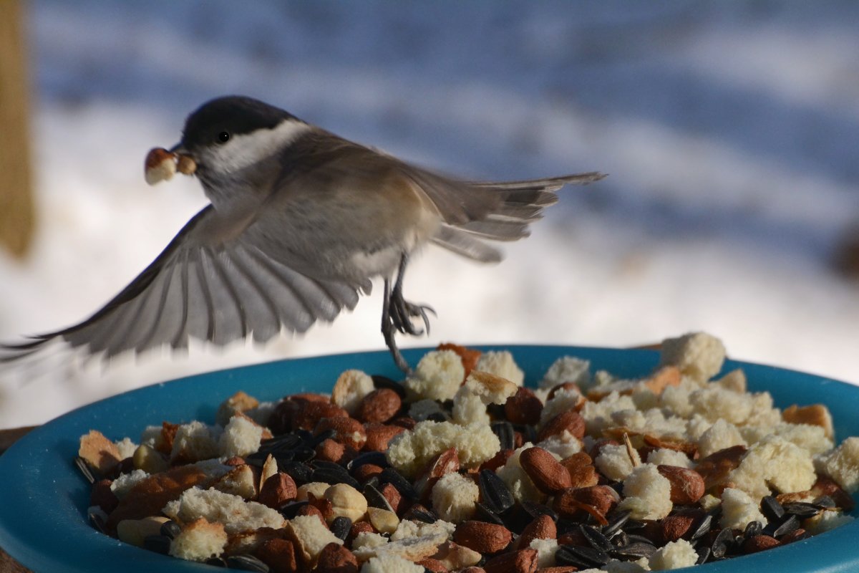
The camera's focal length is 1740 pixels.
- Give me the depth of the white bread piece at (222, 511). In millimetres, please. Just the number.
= 368
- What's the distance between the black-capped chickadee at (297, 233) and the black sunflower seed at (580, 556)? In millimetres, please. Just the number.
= 93
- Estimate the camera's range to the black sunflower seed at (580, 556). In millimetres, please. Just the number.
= 358
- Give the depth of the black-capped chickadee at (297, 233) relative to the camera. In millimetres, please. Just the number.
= 381
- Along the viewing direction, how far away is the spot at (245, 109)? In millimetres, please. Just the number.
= 372
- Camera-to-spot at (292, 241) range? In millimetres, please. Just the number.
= 383
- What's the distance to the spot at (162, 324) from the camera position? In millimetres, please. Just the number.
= 411
